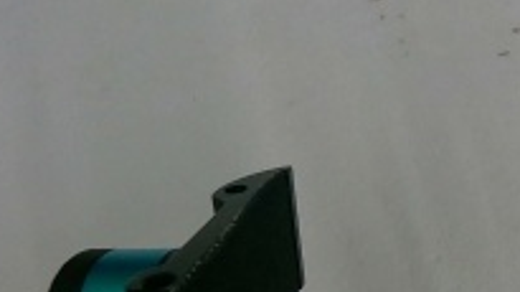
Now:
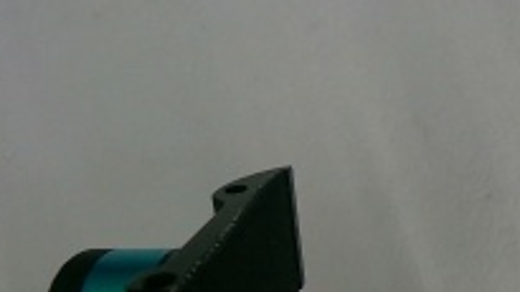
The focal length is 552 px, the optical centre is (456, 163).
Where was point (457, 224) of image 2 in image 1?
[408, 284]
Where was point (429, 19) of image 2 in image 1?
[394, 98]
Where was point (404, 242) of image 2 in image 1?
out of view
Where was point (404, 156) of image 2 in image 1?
[363, 220]
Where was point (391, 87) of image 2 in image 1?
[356, 158]
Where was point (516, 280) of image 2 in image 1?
out of view
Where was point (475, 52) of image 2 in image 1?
[434, 128]
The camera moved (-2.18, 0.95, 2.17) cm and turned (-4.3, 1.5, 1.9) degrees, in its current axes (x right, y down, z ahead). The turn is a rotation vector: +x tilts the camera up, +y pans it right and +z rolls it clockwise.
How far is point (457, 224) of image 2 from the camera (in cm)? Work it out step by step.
Match in image 1: (408, 284)
Lens distortion: small
Corrected for the turn = (408, 284) rotated by (4.3, -1.5, -1.9) degrees = (397, 243)
Shift in x = 397 - 457 = -60 px
Pixels from centre = 397 - 456 = -59 px
Depth = (focal length * move right - pixels from centre * move ahead) / shift = (552 * (-2.18) - (-59) * 2.17) / (-60) = (-1203.36 - (-128.03)) / (-60) = -1075.33 / (-60) = 17.9 cm
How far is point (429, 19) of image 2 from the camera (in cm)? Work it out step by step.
Match in image 1: (394, 98)
Lens distortion: small
Corrected for the turn = (394, 98) rotated by (4.3, -1.5, -1.9) degrees = (376, 58)
Shift in x = 376 - 429 = -53 px
Pixels from centre = 376 - 456 = -80 px
Depth = (focal length * move right - pixels from centre * move ahead) / shift = (552 * (-2.18) - (-80) * 2.17) / (-53) = (-1203.36 - (-173.6)) / (-53) = -1029.76 / (-53) = 19.4 cm
